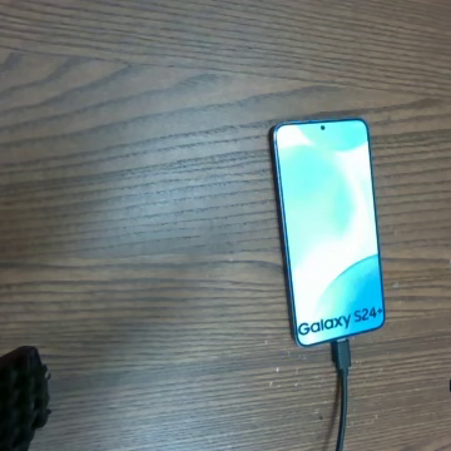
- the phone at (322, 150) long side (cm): 15.5
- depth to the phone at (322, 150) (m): 0.282
